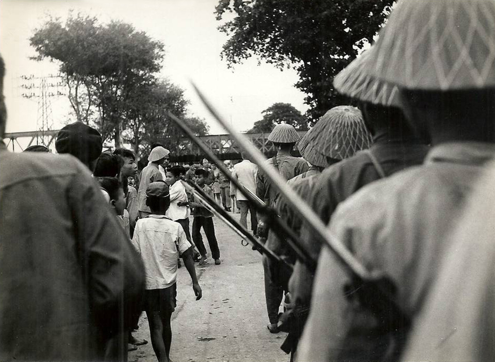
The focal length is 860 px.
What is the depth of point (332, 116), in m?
4.006
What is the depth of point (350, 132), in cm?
396.5
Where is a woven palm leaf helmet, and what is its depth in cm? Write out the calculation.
Position in the image: (336, 136)
Edges: (301, 154), (364, 121)
Size in the image = √((364 − 301)² + (154 − 121)²) = 71 px
Physical size ≈ 32.5 cm
Depth = focal length × physical size ÷ size in the image = 860 × 32.5 ÷ 71 = 393.7 cm
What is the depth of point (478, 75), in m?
3.200
